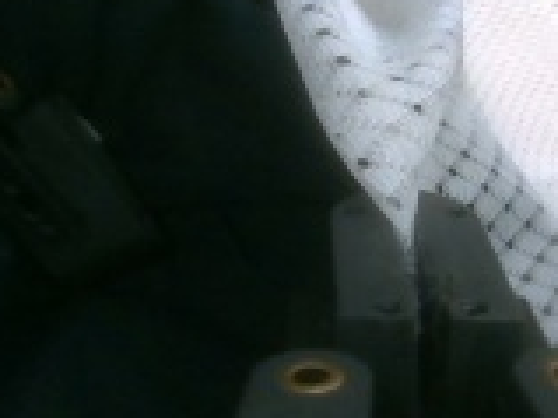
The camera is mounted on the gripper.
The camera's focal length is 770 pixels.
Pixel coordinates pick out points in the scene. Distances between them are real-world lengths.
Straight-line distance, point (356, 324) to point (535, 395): 0.02 m.
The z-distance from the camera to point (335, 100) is 0.14 m.
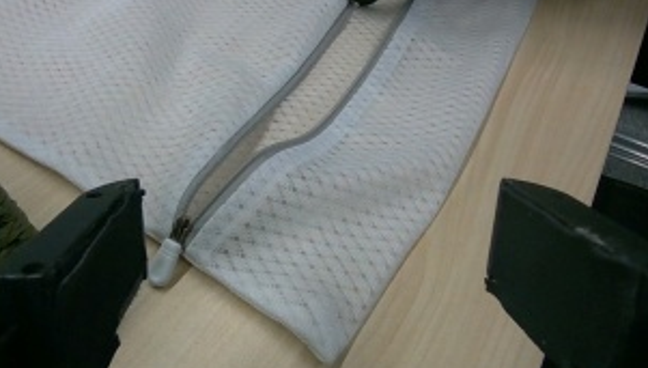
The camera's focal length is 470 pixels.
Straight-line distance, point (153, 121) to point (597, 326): 0.22 m.
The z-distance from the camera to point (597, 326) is 0.07 m.
